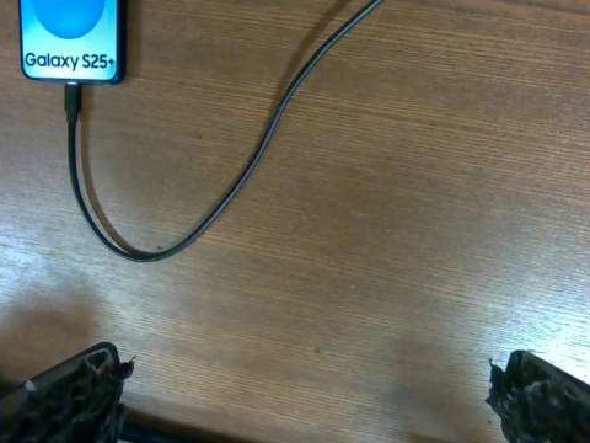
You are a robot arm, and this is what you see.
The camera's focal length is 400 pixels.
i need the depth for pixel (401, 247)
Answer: 10.2 inches
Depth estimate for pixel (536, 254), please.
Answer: 9.6 inches
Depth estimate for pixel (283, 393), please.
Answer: 11.4 inches
